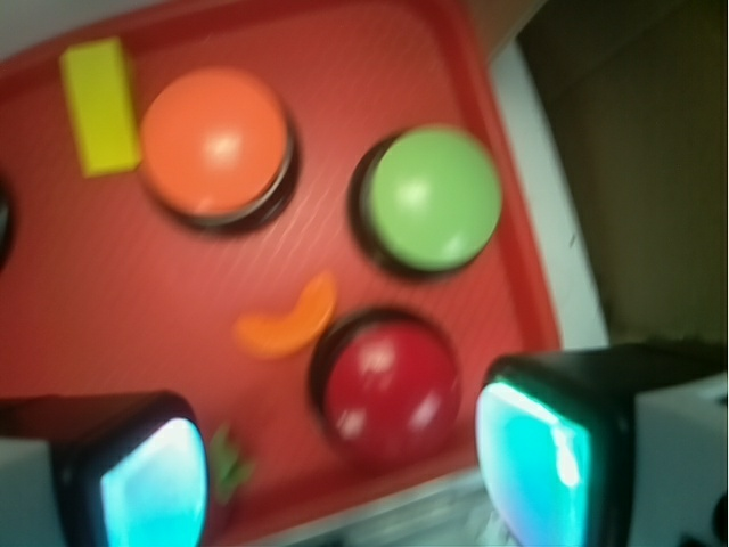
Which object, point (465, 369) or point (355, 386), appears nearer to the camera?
point (355, 386)

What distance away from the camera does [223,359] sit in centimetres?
20.8

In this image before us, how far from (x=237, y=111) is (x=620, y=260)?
244 millimetres

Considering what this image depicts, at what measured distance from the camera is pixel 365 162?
0.200 metres

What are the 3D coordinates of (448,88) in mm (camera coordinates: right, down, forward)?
(62, -116, 225)

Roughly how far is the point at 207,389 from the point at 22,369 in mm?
107

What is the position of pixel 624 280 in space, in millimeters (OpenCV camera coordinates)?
(180, 1, 232)

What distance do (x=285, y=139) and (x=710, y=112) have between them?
210 millimetres

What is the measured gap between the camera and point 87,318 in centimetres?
20.1

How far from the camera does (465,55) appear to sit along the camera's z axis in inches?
8.36

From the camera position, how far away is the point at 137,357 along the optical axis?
203mm

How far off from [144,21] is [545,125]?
25.1 centimetres

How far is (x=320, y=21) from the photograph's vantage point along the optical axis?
8.56 inches

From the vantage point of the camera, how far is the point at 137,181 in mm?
205

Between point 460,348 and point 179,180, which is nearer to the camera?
point 179,180

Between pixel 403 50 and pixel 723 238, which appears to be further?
pixel 403 50

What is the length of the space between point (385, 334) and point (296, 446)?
86 mm

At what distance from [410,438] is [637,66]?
0.764 ft

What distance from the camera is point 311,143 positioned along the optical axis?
215 mm

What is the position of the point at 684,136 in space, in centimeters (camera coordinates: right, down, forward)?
(17.5, -7.4, 17.5)

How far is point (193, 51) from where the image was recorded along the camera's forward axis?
0.687 feet
